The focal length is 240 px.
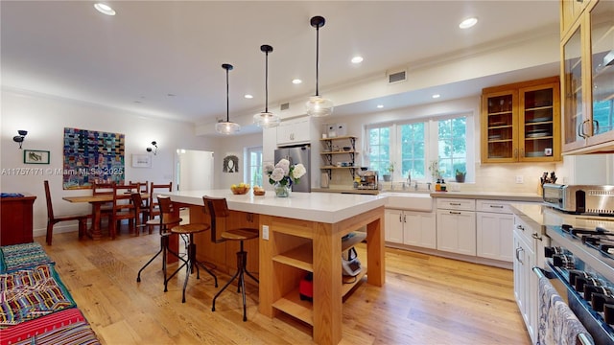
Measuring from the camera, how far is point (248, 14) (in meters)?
2.29

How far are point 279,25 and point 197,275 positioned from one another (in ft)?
9.36

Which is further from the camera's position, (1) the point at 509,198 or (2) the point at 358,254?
(2) the point at 358,254

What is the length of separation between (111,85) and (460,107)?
5685mm

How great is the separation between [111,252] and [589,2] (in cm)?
546

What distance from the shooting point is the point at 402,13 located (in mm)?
2266

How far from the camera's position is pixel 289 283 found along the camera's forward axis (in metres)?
2.19

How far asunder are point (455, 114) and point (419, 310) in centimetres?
306

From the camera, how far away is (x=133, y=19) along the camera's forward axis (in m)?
2.36

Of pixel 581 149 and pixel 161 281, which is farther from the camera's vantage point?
pixel 161 281

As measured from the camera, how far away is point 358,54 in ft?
9.90

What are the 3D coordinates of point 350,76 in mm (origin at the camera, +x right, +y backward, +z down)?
(656, -3664, -1448)

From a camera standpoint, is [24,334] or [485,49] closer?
[24,334]

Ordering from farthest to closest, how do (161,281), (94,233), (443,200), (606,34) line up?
1. (94,233)
2. (443,200)
3. (161,281)
4. (606,34)

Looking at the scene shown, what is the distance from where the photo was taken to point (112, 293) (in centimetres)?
238

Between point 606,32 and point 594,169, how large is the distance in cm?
166

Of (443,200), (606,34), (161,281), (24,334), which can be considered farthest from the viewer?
(443,200)

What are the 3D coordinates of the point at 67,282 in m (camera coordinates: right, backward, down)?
(-2.55, -2.60, 1.17)

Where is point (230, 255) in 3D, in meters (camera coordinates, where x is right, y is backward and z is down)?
(-0.89, -2.86, 0.97)

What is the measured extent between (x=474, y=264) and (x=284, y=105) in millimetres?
4022

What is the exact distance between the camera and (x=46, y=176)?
4707 millimetres

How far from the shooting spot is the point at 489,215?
9.95 feet

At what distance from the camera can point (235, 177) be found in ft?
24.2
